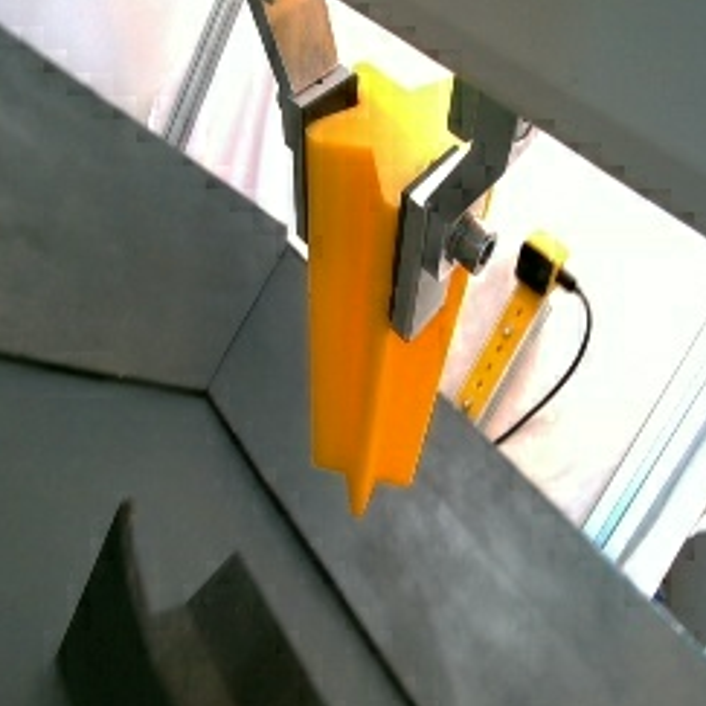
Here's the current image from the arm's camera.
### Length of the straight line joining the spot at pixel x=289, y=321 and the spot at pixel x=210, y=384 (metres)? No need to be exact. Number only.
0.11

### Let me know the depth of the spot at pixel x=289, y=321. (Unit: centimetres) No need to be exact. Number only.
57

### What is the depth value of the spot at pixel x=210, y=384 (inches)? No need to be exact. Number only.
20

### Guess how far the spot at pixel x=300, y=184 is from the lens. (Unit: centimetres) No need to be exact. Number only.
14

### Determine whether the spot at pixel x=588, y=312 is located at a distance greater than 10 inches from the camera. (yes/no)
Yes.

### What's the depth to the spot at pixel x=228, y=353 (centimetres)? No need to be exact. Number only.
54

